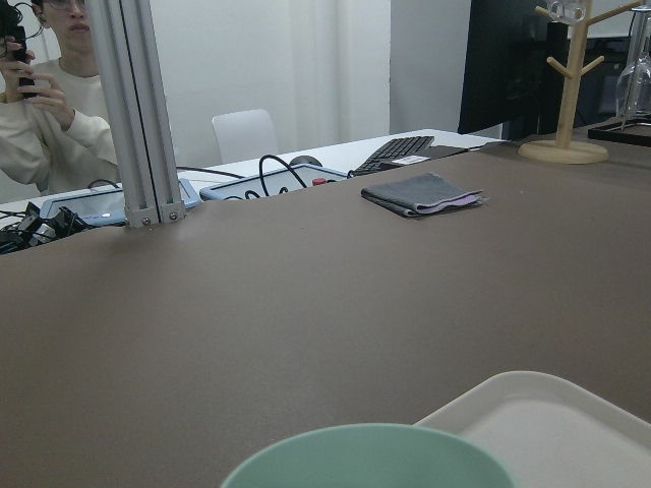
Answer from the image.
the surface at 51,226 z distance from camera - 77.4 cm
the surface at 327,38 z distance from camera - 248.8 cm
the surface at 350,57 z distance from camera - 238.8 cm
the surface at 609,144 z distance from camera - 92.7 cm
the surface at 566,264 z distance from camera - 44.7 cm
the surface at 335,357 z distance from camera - 32.7 cm
